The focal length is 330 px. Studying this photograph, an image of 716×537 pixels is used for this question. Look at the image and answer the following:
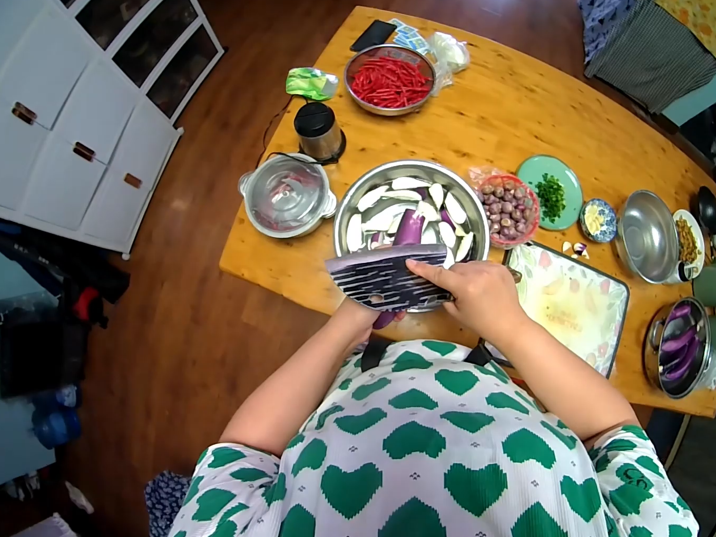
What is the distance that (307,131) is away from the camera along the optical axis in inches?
24.63

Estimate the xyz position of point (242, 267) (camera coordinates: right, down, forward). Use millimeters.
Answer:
(-269, -2, 727)

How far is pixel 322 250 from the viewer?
722mm

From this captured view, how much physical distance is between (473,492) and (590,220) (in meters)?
0.750

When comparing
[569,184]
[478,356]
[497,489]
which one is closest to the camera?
[497,489]

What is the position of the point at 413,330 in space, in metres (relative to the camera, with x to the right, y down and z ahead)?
(0.116, 0.133, 0.678)

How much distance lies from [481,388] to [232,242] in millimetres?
627

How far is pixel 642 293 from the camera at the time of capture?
0.654 m

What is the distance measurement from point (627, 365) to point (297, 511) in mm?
892

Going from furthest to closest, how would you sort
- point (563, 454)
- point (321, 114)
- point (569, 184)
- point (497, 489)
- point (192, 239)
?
point (192, 239) → point (569, 184) → point (321, 114) → point (563, 454) → point (497, 489)

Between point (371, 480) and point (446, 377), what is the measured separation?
0.177 m

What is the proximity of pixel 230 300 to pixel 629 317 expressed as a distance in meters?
1.599

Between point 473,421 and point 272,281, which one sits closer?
point 473,421

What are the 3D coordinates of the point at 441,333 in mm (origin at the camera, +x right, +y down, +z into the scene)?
(174, 138, 659)

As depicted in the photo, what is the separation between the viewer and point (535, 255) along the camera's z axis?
668mm

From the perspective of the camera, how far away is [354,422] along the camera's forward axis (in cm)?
27.0

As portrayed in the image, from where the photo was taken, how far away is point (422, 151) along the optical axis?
28.81 inches

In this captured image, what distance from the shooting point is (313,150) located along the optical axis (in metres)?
0.701

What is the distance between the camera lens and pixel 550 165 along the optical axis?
69.8cm

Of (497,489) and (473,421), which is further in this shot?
(473,421)

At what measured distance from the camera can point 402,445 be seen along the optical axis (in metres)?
0.225

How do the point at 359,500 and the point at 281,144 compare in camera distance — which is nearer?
the point at 359,500

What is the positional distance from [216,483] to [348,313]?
0.266m
